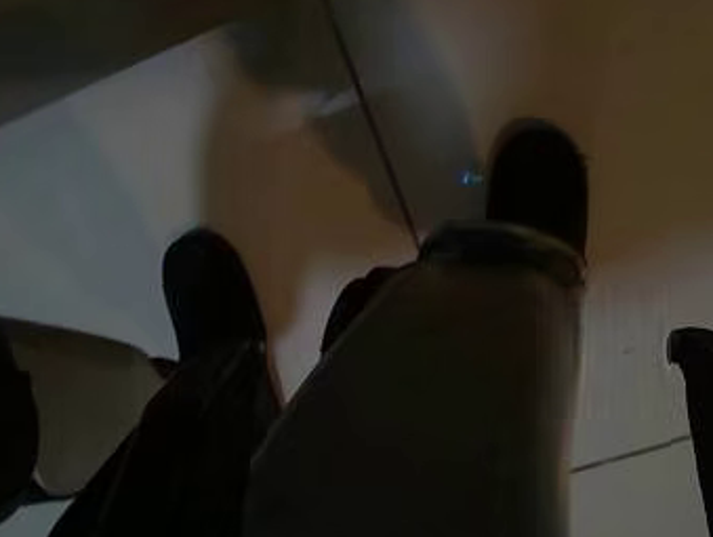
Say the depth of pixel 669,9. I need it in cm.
Approx. 52.8 centimetres
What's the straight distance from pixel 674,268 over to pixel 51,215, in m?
Approx. 0.457 metres
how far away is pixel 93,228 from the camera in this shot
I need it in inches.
Approx. 25.6 inches
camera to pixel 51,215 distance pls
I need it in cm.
Approx. 65.7 centimetres
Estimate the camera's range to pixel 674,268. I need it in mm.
Approx. 563 millimetres
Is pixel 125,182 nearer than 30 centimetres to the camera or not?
No
